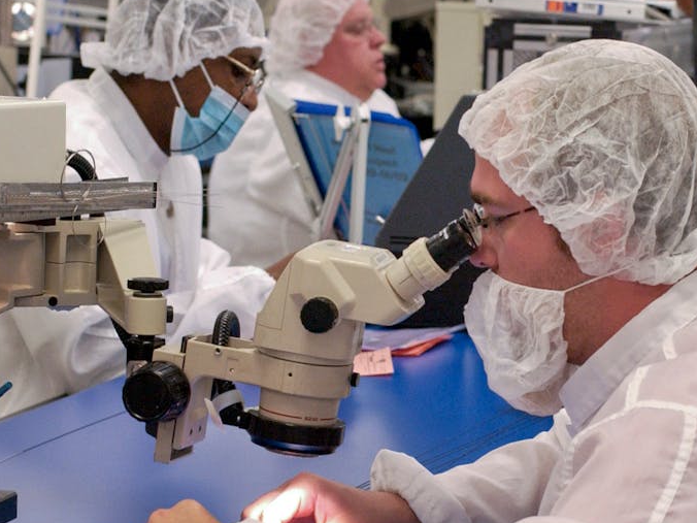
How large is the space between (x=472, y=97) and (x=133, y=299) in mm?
1249

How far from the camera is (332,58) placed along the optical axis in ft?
13.0

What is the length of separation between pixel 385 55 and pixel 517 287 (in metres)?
4.16

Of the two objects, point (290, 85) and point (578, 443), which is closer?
point (578, 443)

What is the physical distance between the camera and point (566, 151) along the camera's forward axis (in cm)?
129

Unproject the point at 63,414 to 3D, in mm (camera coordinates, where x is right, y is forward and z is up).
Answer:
(-358, 1991, -192)

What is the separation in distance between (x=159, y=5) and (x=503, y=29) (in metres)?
0.87

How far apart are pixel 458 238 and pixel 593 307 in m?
0.14

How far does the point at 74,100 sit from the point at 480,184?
1287 mm

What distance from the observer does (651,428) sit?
117 centimetres

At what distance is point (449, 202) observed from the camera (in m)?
2.46

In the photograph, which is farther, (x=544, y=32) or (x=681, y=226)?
(x=544, y=32)

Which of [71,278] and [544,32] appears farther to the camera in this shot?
[544,32]

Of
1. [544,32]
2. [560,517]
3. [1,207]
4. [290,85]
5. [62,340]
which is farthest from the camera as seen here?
[290,85]

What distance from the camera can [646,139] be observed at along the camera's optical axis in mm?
1288

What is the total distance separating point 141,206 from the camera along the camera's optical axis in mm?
1531

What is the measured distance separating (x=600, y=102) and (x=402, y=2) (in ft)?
13.6

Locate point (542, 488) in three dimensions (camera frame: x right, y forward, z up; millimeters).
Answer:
(196, 1575, -229)

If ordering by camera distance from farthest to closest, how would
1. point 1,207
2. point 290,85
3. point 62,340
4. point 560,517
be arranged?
point 290,85 → point 62,340 → point 1,207 → point 560,517

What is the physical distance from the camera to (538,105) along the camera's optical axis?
1.31 meters

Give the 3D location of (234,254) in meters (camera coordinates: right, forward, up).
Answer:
(-0.25, 3.50, 0.02)

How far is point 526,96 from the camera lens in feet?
4.33

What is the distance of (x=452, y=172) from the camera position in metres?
2.48
